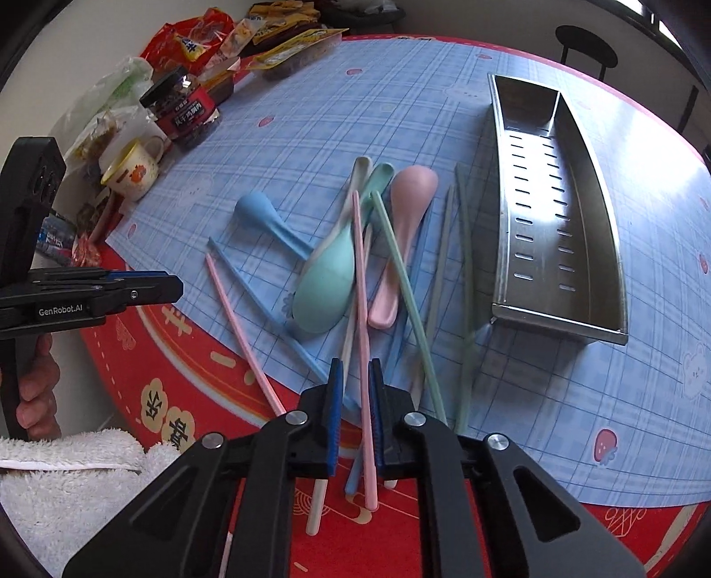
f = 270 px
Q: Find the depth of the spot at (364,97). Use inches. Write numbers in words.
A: eleven inches
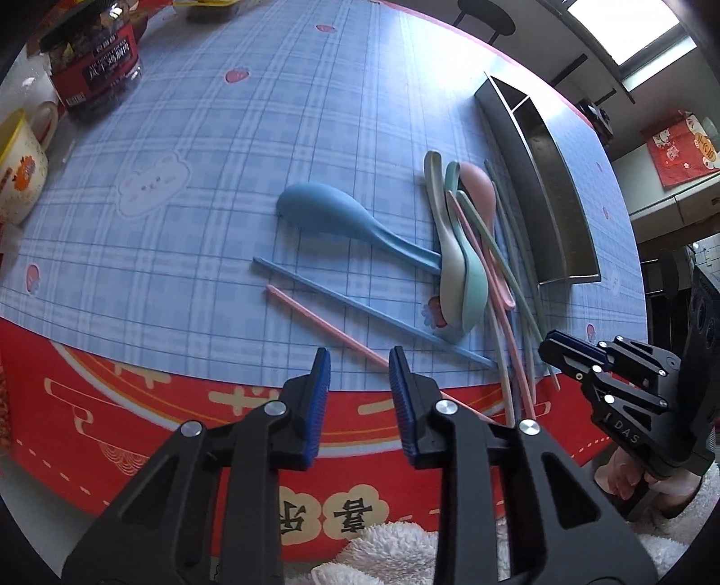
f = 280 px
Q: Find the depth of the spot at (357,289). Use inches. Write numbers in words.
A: seven inches
